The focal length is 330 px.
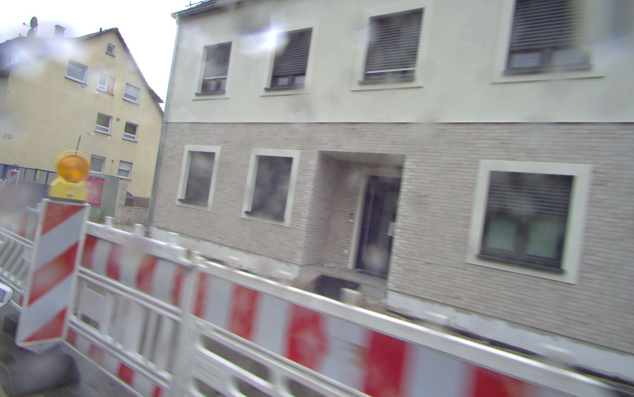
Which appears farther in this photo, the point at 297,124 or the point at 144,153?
the point at 144,153

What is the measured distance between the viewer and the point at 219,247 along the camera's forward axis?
8.17 m

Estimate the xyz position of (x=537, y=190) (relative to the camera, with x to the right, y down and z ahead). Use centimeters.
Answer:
(339, -25, 503)

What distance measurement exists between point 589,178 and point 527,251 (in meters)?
1.29

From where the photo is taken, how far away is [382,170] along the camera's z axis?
7.27 metres

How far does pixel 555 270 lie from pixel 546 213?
0.81 metres

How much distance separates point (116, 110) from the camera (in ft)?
78.0

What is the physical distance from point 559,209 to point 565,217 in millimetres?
140

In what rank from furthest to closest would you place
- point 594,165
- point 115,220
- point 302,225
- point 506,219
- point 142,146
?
point 142,146 > point 115,220 > point 302,225 > point 506,219 > point 594,165

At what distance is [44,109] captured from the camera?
20.2 metres

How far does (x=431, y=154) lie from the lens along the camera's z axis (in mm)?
5746

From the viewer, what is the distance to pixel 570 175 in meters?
4.71

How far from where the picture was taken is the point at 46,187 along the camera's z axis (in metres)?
15.3

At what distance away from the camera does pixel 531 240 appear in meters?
5.10

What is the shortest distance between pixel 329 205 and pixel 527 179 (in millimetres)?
3979

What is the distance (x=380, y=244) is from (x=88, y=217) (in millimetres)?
5843

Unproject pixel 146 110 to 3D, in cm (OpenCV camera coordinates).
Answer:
(-1356, -734, 2574)

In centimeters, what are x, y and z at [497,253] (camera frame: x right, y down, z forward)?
(290, 71, 528)

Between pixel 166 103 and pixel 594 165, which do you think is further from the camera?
pixel 166 103

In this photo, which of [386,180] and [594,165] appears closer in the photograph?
[594,165]

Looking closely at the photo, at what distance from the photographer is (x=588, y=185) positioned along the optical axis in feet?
15.1

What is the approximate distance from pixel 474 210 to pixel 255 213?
4653 mm

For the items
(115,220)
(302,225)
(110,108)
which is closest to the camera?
(302,225)
